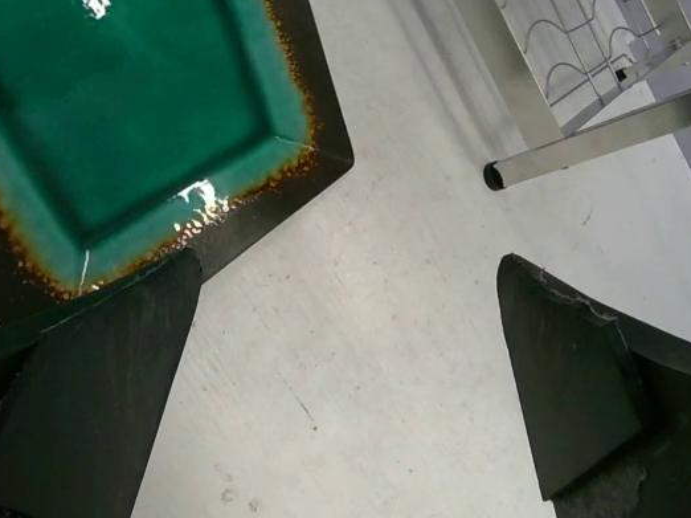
**Distance the end effector must still advance to draw level with the square green plate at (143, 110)? No need to be exact.**
11 cm

**Which way is the square green plate from the fingertips, left or right, and how far? No need to be exact.**
Left: 10 cm

